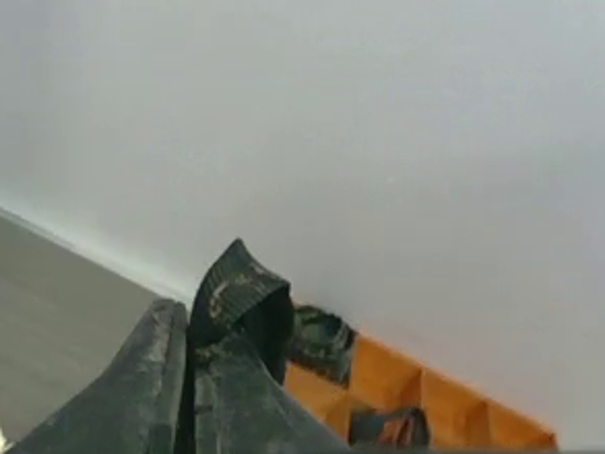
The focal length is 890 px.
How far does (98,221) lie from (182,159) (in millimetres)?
125

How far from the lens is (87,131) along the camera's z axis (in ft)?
2.75

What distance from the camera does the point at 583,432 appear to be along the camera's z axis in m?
1.01

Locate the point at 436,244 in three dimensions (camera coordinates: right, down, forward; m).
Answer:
(0.126, 0.017, 0.879)

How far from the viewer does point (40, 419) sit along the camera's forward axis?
2.418 feet

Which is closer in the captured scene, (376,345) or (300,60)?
(300,60)

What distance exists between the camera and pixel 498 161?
81.8cm

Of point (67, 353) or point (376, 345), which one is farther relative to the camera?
point (376, 345)

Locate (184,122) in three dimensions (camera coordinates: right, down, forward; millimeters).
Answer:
(-111, -97, 825)

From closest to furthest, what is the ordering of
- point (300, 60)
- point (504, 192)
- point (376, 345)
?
point (300, 60) < point (504, 192) < point (376, 345)

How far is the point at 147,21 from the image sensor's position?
0.77 meters

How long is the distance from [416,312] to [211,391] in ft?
2.77

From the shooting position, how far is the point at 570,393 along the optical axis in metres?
0.98

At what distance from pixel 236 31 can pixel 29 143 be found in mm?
244

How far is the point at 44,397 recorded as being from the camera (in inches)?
29.71

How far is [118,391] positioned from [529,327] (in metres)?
0.87

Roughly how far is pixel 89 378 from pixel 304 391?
0.21m

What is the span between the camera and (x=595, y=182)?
0.82 m

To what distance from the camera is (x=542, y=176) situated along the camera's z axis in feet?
2.70

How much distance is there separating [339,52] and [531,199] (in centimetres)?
22.5

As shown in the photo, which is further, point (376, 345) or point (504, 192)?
point (376, 345)

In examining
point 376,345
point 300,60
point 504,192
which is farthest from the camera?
point 376,345

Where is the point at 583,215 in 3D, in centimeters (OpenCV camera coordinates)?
(25.2, -1.1, 84.3)
